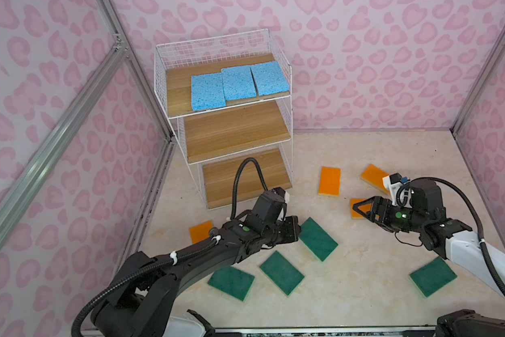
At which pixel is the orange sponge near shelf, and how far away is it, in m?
(329, 178), 1.073 m
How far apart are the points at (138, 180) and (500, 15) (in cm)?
129.9
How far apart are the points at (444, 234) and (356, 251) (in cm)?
34.8
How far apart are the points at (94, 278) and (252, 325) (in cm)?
46.2
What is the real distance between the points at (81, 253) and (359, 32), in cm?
101.5
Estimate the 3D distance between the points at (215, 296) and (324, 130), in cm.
73.0
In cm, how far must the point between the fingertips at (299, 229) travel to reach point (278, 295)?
18.8
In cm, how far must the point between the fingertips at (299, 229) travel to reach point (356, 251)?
19.0
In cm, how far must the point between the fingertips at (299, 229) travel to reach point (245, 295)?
23.1
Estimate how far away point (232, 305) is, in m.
0.821
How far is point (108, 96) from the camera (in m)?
0.910
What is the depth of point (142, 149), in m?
1.101
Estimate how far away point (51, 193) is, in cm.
71.0
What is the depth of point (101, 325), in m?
0.438
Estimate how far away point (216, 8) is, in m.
0.899
